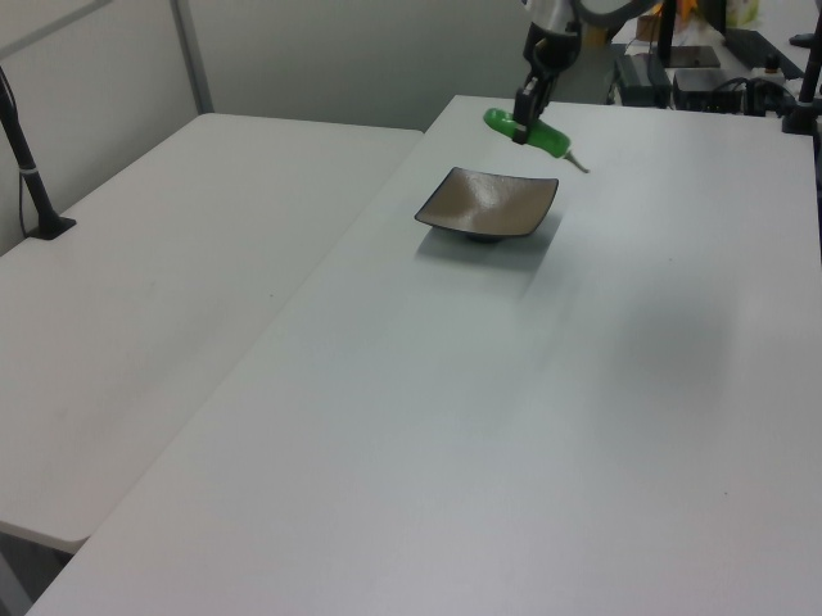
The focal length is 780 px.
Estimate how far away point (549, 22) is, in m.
1.086
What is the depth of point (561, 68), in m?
1.133
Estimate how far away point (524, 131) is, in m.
1.206
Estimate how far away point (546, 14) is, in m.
1.083
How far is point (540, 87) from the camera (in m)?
1.151
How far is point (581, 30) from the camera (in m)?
1.094
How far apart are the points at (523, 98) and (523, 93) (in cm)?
0.8
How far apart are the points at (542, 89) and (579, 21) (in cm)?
11.5
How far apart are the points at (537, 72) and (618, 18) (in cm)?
19.3
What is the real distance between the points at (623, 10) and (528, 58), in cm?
21.0
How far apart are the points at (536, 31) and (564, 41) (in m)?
0.043
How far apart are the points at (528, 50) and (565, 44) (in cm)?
5.6
